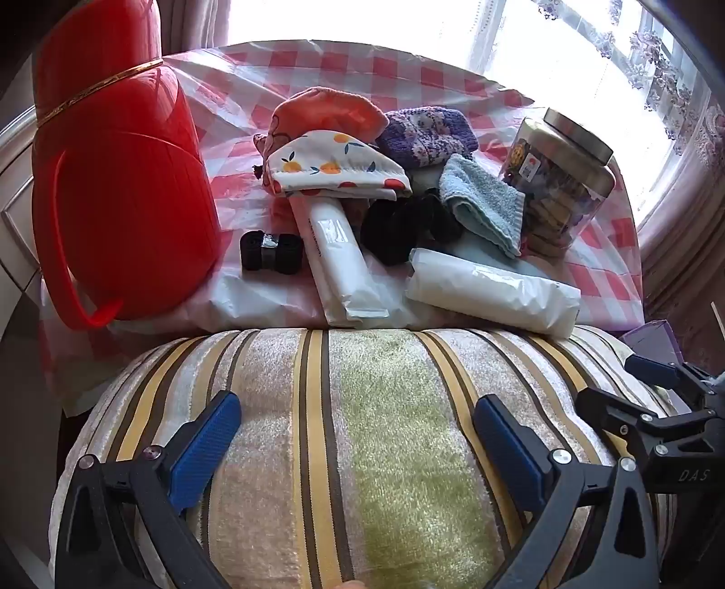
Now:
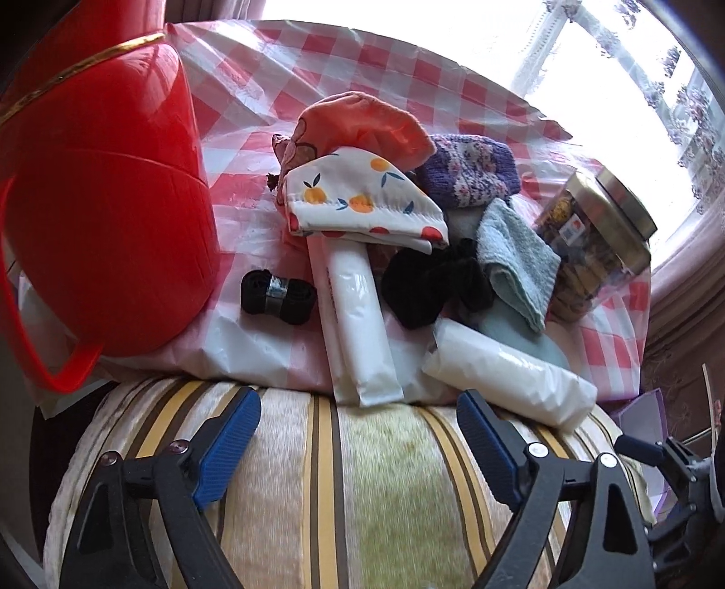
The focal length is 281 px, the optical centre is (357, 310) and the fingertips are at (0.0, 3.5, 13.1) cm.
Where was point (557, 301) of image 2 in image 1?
[534, 236]
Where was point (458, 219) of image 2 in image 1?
[421, 176]
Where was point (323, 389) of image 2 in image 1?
[317, 321]
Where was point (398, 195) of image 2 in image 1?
[360, 159]
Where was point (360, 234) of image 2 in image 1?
[332, 190]
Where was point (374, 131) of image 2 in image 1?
[335, 115]
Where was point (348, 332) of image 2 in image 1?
[330, 260]
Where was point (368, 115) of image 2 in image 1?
[327, 103]
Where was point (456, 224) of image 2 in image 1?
[419, 180]
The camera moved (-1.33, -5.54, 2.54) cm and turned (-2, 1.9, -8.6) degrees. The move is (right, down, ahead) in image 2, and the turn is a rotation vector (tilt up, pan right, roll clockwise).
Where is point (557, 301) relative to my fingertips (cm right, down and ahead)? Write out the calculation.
In image 1: (534, 236)
Lens distortion: too large to triangulate
Depth ≈ 26.3 cm
Right of the camera ≈ 22.9 cm
Down from the camera ≈ -1.1 cm
Offset = (right, down, depth) − fingertips = (22.9, -1.1, 26.3) − (0.0, 3.5, 13.1) = (22.9, -4.6, 13.2) cm
Would closing now pinch that exact spot? no
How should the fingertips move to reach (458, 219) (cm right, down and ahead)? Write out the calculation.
In image 1: (421, 176)
Lens distortion: too large to triangulate
Depth ≈ 23.2 cm
Right of the camera ≈ 9.1 cm
Down from the camera ≈ -8.2 cm
Offset = (right, down, depth) − fingertips = (9.1, -8.2, 23.2) − (0.0, 3.5, 13.1) = (9.1, -11.7, 10.1) cm
Would closing now pinch that exact spot? no
